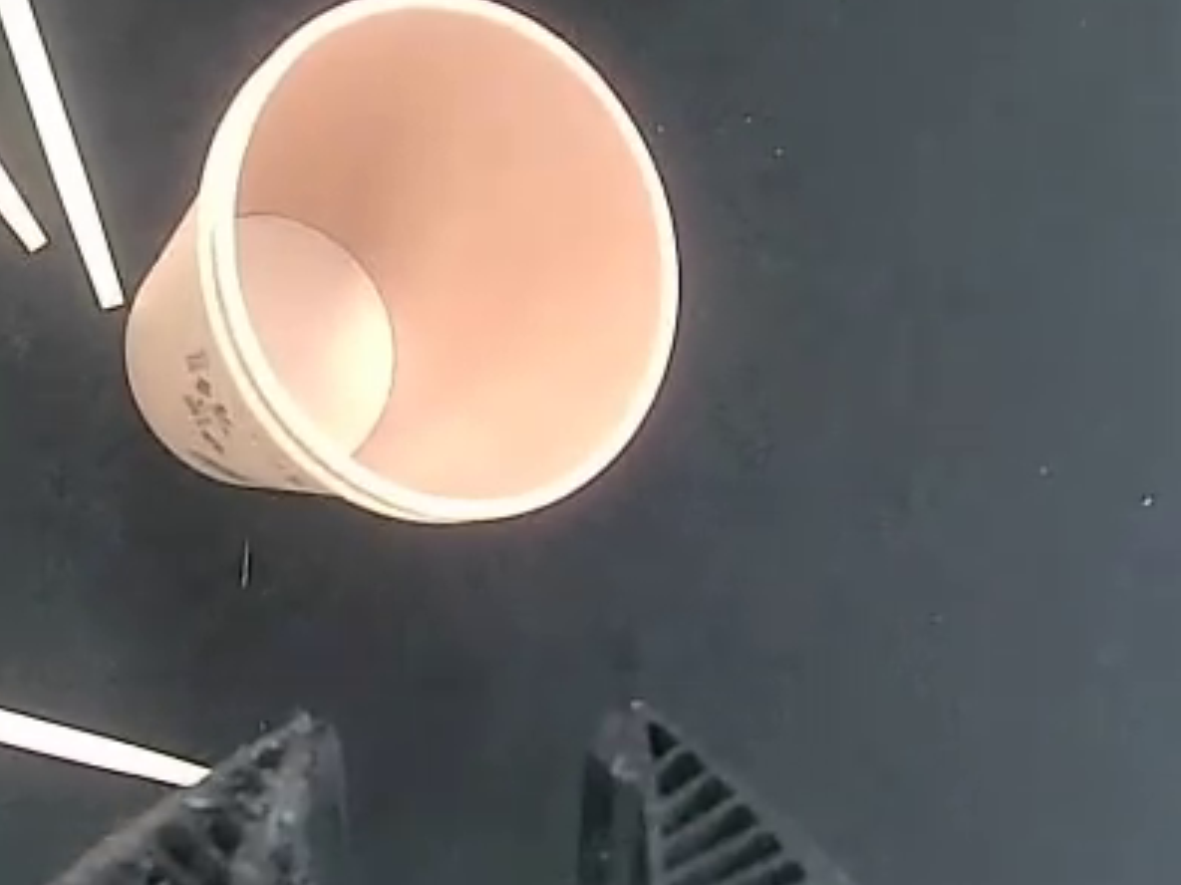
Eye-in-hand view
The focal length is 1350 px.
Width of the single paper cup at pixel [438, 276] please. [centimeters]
I'd put it at 7.8 cm.
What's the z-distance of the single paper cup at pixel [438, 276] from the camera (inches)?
Estimated at 10.5 in.
